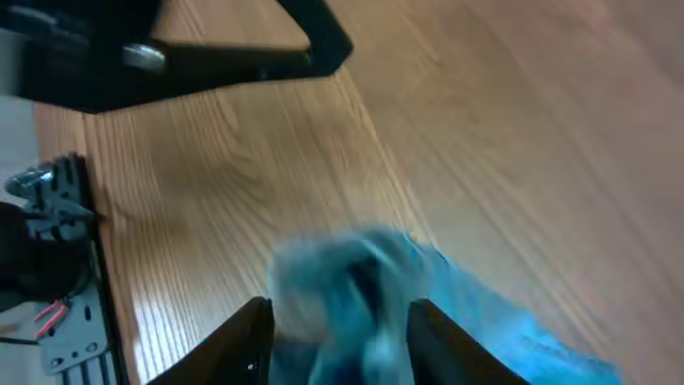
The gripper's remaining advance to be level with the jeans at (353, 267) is 24.9 cm.
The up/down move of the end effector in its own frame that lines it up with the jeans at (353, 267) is 17.0 cm down.
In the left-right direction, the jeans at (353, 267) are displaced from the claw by 1.5 cm right.
